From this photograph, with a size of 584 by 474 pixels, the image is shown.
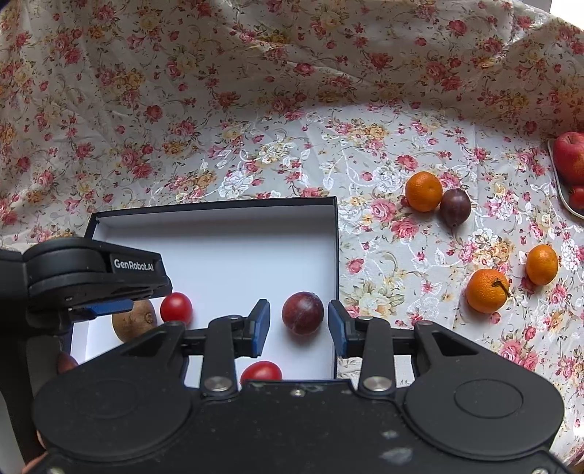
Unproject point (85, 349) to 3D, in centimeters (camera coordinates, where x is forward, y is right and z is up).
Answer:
(24.8, -27.7, -14.2)

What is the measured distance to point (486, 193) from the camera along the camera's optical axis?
0.849 ft

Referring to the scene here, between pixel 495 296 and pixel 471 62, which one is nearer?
pixel 495 296

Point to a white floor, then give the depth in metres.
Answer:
[243,261], 0.266 metres

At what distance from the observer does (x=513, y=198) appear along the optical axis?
250 millimetres

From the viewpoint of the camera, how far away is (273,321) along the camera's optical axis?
238mm

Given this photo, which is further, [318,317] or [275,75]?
[275,75]

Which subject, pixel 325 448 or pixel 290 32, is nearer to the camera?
pixel 325 448

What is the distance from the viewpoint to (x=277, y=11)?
26.6 centimetres

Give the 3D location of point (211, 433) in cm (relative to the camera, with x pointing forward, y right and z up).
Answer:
(4.0, -1.7, -3.7)

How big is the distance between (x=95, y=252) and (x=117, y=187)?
32.1 cm

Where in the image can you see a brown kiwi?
(133, 321)

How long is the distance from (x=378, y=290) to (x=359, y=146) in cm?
17.5

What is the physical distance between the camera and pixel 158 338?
7.7 centimetres

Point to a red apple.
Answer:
(569, 157)

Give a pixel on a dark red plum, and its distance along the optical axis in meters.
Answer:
(302, 313), 0.212 meters

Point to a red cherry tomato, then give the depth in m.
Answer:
(176,307), 0.233 m

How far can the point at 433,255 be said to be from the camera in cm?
24.3

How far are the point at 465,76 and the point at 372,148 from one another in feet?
0.577

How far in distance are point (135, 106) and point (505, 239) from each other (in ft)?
1.615

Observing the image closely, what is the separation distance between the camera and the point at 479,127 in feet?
0.987

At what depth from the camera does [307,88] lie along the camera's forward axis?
345 mm

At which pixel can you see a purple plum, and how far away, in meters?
(455, 206), 0.233 meters
